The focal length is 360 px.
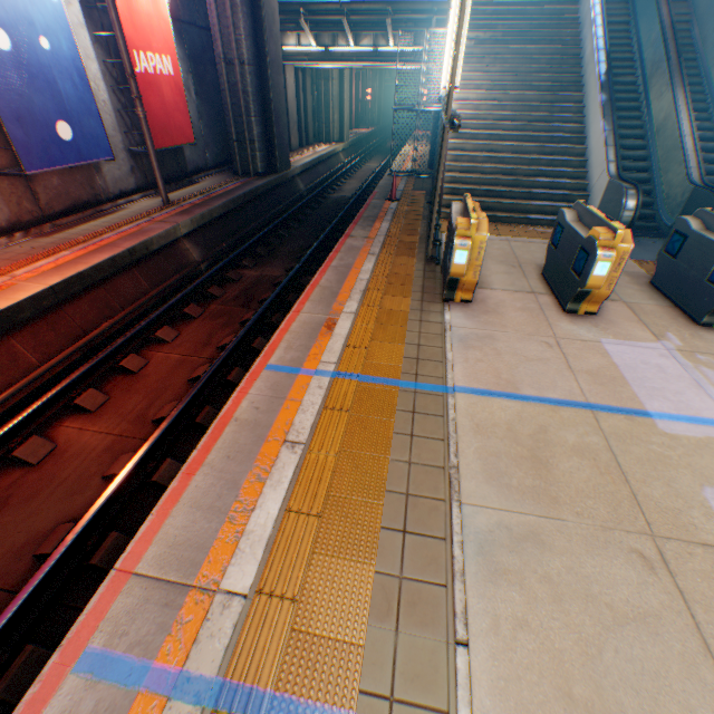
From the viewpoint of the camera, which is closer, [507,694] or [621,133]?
[507,694]

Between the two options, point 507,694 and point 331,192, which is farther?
point 331,192

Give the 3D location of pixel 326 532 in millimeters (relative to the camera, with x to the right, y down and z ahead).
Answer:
(-247, 1412, 2869)

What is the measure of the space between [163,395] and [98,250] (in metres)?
4.36

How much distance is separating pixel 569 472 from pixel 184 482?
11.7 feet

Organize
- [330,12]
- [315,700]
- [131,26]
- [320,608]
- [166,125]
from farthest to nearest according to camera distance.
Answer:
[330,12] > [166,125] > [131,26] > [320,608] > [315,700]

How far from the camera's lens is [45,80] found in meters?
7.84

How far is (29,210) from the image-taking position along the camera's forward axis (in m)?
8.48

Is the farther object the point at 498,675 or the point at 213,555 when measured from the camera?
the point at 213,555

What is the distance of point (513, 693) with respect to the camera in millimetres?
2098

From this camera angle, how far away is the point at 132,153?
11.1 metres

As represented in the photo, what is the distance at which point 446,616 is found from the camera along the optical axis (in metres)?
2.43

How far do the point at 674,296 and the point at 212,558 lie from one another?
311 inches

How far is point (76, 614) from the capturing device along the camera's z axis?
3.44 meters

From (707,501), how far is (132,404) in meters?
7.23

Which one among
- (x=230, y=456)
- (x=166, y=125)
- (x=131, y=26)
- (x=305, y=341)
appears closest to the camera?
(x=230, y=456)

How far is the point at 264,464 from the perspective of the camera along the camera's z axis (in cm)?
341

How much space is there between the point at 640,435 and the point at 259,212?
45.1ft

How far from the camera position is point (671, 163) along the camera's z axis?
31.7 ft

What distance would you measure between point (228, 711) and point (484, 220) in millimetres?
5939

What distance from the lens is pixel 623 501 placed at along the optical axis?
10.2ft

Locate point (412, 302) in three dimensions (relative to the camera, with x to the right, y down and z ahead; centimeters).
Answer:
(95, -93, 614)

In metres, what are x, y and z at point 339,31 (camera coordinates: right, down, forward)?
(-0.77, -14.53, 15.95)
